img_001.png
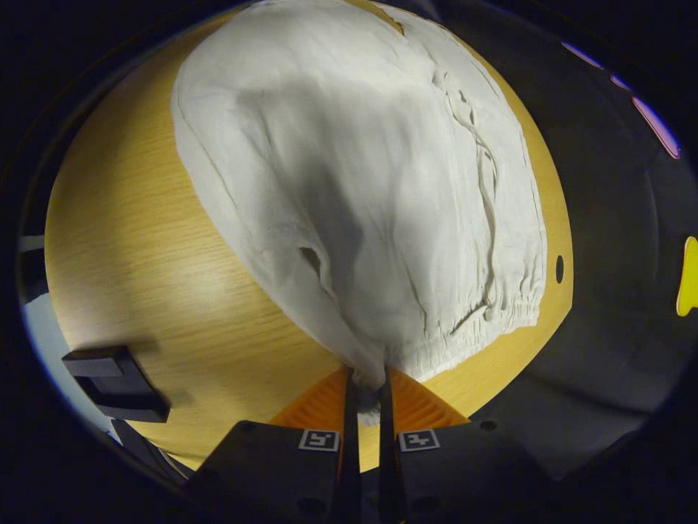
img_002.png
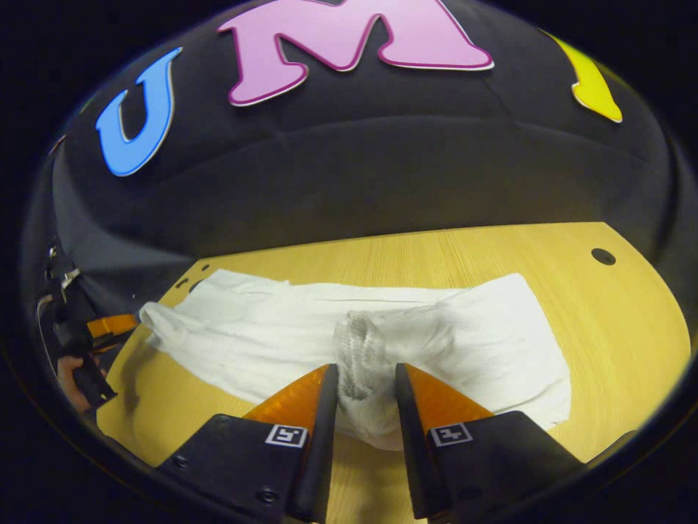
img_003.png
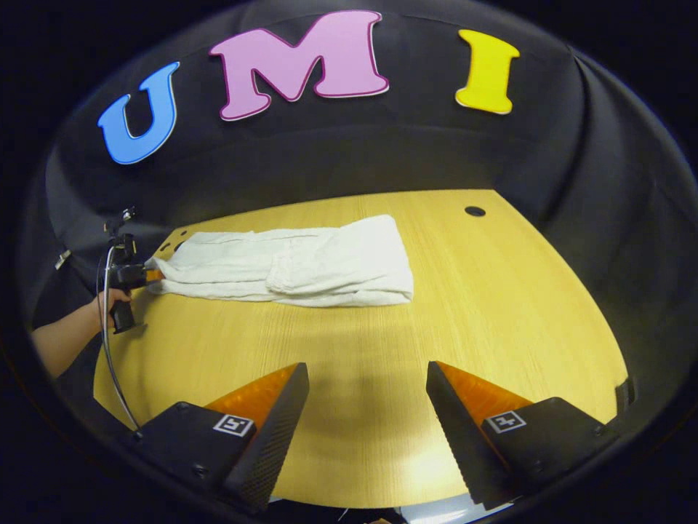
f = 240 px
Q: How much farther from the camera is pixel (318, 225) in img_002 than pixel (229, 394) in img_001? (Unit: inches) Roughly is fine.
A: 14 in
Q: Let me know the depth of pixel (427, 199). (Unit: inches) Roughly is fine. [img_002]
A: 16 in
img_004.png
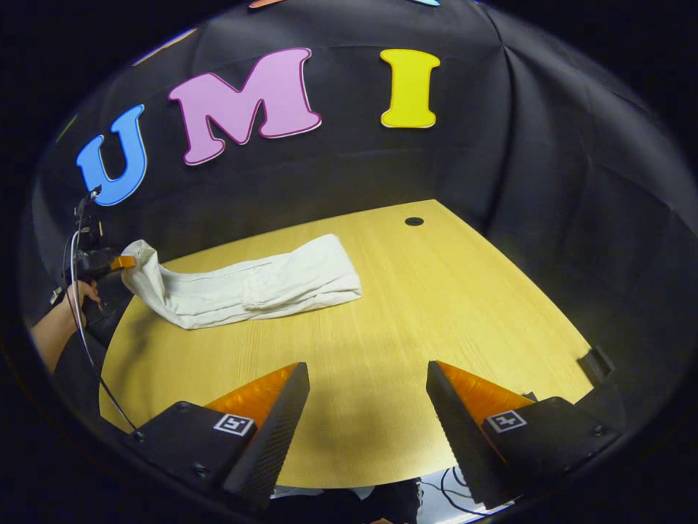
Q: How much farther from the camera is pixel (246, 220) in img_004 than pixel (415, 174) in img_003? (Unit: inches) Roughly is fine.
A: 4 in
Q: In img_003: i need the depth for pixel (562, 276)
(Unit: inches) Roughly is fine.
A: 13 in
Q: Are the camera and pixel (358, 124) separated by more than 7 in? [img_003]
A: Yep
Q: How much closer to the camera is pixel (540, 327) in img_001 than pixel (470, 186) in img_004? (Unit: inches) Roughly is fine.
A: 17 in
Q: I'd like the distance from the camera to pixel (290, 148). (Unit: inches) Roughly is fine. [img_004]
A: 21 in
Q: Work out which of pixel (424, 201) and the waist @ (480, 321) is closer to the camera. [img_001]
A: Pixel (424, 201)
